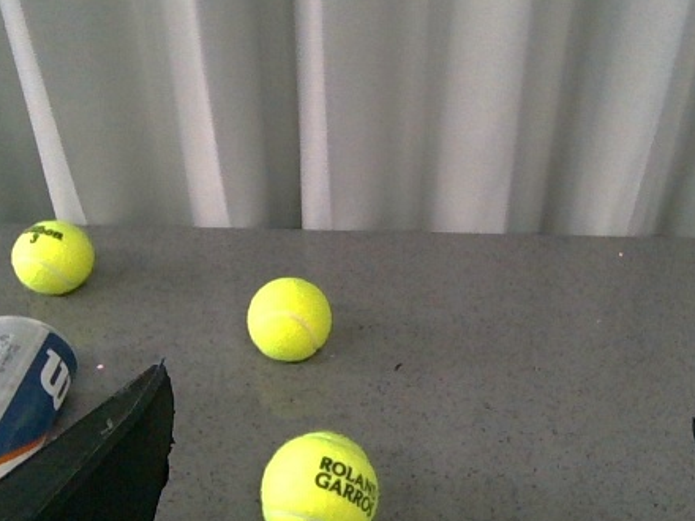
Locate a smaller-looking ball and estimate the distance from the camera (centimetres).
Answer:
[291, 318], 49.3 cm
